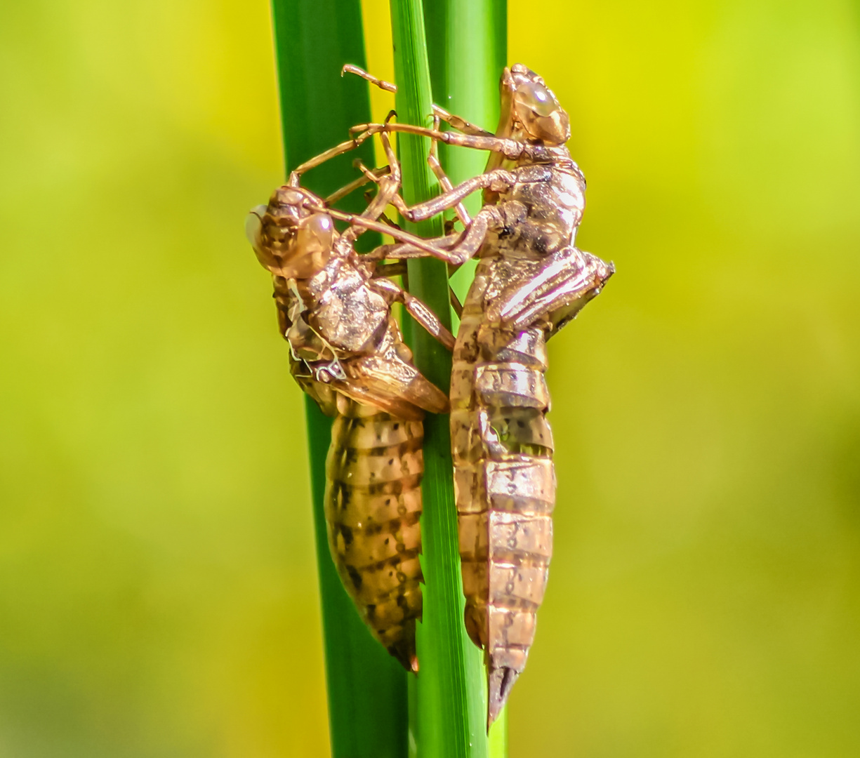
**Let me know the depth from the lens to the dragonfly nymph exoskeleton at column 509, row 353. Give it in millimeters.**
72 millimeters from the camera.

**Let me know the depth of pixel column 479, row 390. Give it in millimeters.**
70 millimeters from the camera.

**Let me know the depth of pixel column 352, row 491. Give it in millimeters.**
73 millimeters from the camera.

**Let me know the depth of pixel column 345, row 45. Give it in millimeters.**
79 millimeters from the camera.

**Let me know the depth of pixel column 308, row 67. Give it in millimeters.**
78 millimeters from the camera.

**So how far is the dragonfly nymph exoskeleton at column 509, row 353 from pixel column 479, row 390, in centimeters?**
Approximately 0.4 centimeters.

